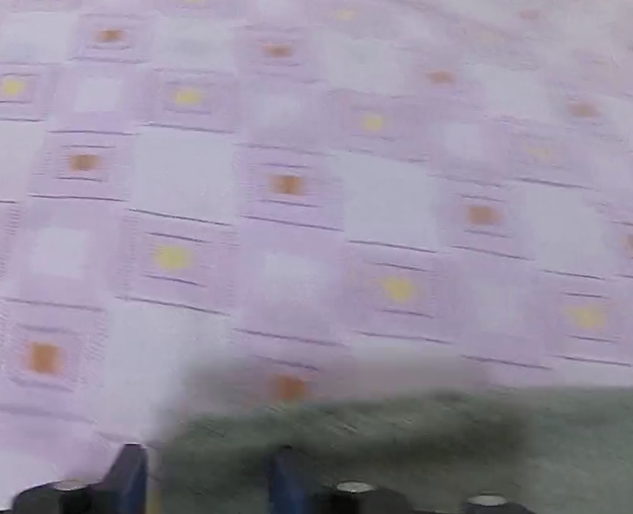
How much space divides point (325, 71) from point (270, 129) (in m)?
0.045

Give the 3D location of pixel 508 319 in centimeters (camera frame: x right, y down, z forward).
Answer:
(6.7, 2.0, 20.5)

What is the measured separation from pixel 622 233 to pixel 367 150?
0.115 meters

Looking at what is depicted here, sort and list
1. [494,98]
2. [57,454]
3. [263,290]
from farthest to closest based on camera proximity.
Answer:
[494,98] → [263,290] → [57,454]

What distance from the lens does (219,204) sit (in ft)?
0.690

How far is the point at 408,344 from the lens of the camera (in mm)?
193

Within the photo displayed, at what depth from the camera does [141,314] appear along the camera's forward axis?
0.601 ft

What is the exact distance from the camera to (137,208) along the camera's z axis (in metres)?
0.204

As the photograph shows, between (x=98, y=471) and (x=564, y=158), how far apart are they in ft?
0.734

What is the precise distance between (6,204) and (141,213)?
1.95 inches

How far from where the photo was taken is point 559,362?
199mm

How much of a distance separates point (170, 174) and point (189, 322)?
0.060 meters

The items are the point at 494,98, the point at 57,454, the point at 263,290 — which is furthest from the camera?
the point at 494,98

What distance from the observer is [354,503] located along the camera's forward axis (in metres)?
0.100

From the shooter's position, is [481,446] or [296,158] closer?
[481,446]

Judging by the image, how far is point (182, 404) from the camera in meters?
0.170

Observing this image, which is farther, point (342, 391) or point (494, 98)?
point (494, 98)

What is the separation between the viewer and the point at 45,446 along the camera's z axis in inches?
6.11

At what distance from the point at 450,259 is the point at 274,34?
131 mm

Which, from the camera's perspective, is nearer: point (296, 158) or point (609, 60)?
point (296, 158)

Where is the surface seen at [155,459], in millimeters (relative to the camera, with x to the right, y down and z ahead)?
(-43, 55, 156)

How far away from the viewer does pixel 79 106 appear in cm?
22.7

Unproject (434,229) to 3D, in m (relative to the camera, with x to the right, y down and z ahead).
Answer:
(0.043, -0.010, 0.220)
